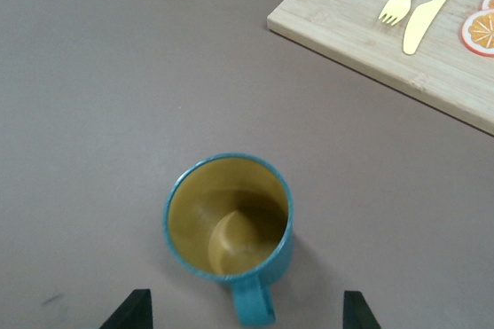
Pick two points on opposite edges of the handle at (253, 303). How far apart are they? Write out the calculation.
True size ≈ 3.2 cm
Edges: (247, 278), (259, 327)
Size in pixels = √((259 − 247)² + (327 − 278)²) = 50 px
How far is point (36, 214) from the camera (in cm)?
33.8
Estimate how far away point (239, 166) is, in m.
0.244
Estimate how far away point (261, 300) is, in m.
0.204
